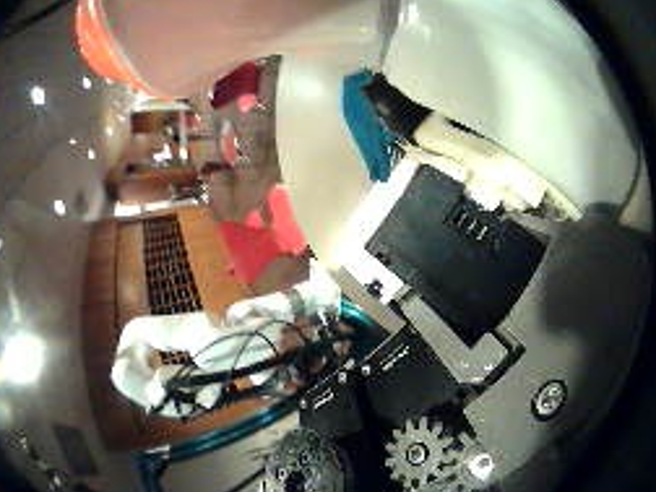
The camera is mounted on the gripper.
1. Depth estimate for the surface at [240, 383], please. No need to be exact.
217 cm
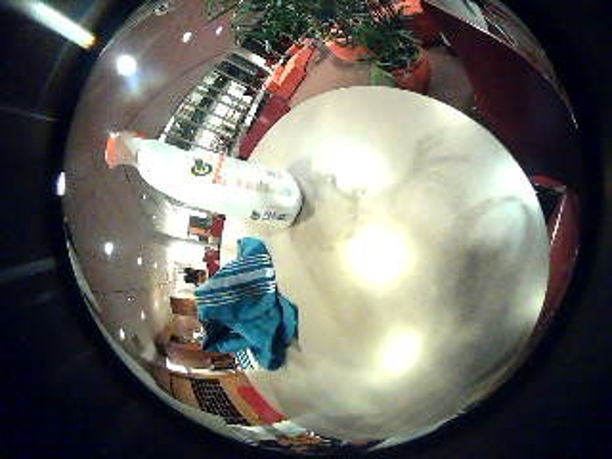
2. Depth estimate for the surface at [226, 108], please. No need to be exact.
364 cm
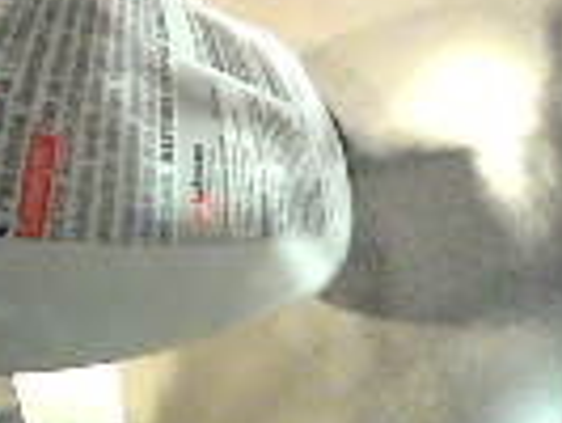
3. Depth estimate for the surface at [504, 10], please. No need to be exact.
9 cm
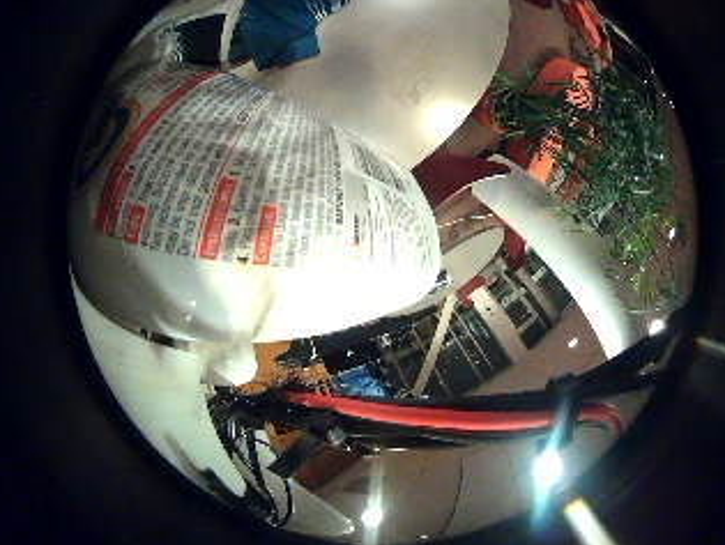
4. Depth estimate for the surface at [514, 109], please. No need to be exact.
42 cm
